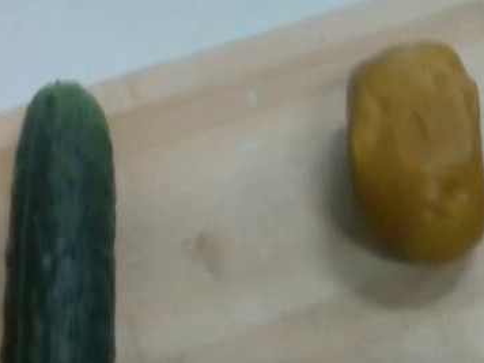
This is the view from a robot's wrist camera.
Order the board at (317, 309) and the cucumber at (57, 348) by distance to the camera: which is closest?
cucumber
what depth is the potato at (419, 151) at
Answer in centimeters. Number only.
30.8
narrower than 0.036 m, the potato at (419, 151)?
no
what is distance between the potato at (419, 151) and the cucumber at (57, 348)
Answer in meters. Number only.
0.148
